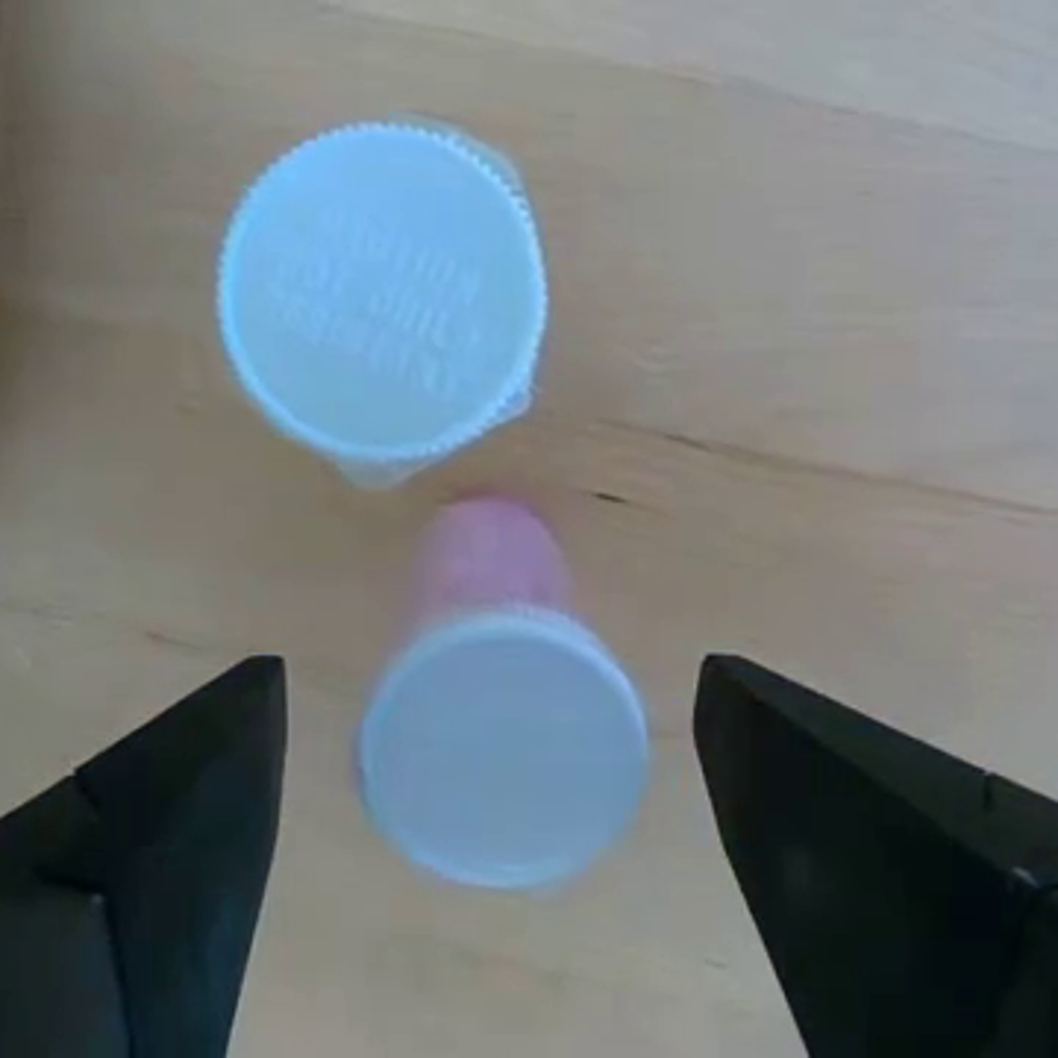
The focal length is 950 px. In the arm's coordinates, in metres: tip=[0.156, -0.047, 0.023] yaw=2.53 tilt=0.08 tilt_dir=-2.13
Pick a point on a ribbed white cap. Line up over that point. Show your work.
Ribbed white cap: at (386, 286)
Spot straight below the gripper: (484, 704)
Offset right in the image: about -0.011 m
Offset up in the image: about 0.046 m
Image right, in the arm's axes = (cos(yaw), sin(yaw)) = (cos(2.53), sin(2.53)) = (-0.819, 0.574)
Image up, in the arm's axes = (-sin(yaw), cos(yaw)) = (-0.574, -0.819)
Move = offset right * image right + offset up * image up = -0.011 * (-0.819, 0.574) + 0.046 * (-0.574, -0.819) = (-0.017, -0.044) m
Target = tip + move = (0.156, -0.047) + (-0.017, -0.044) = (0.139, -0.091) m
Distance to move = sqrt((-0.017)^2 + (-0.044)^2) = 0.047 m
Lined up to begin with (within 0.02 m)? 0.047 >= 0.02, so no
